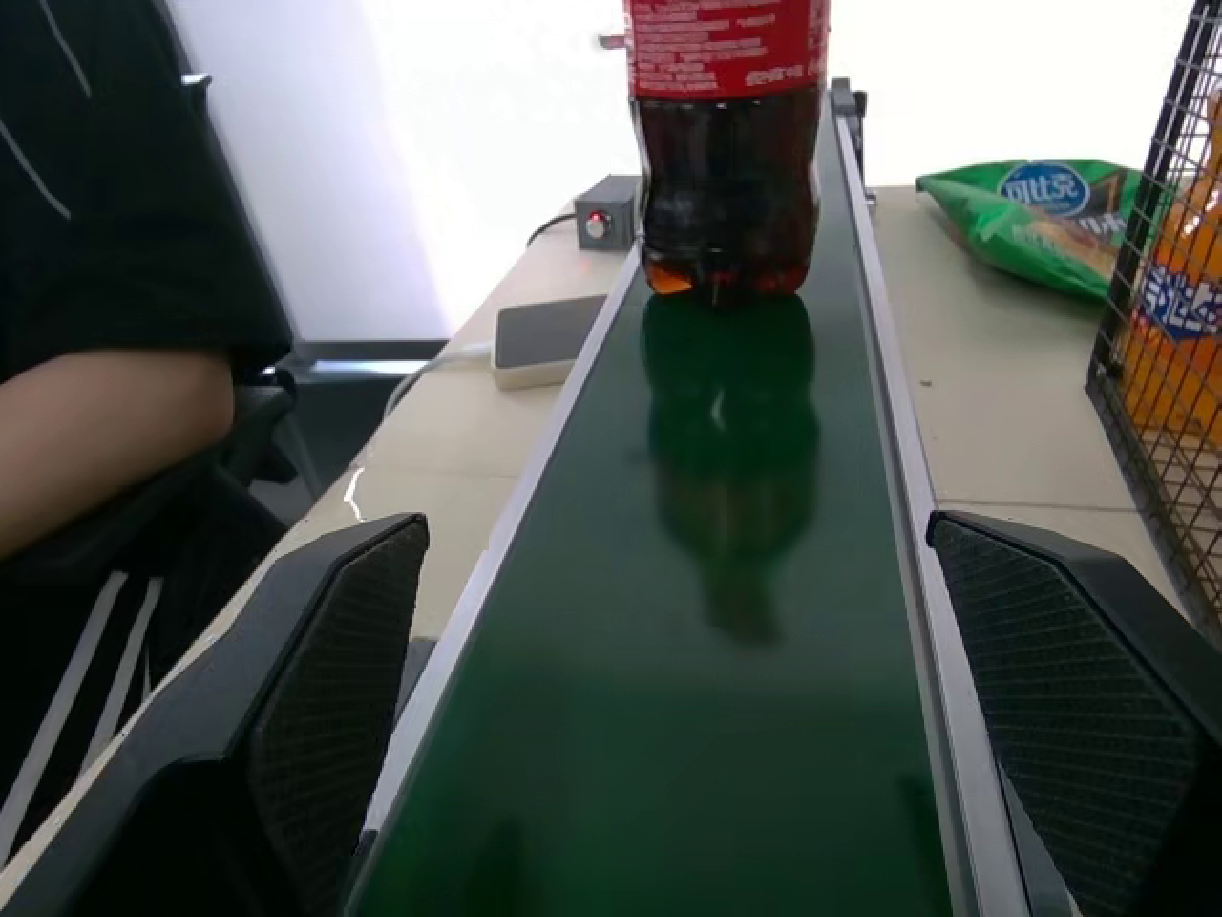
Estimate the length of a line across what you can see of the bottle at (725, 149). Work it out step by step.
Actual span ≈ 5.4 cm
Endpoints: (640, 149), (814, 149)
Apparent span = 814 - 640 = 174 px
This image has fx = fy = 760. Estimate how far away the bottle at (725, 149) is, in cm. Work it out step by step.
Distance = focal length * actual span / apparent span = 760 * 5.4 / 174 = 23.6 cm
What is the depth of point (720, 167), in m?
0.23
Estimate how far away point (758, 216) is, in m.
0.23
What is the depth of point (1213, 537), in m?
0.24
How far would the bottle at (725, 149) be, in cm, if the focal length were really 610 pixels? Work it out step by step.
Distance = focal length * actual span / apparent span = 610 * 5.4 / 174 = 18.9 cm
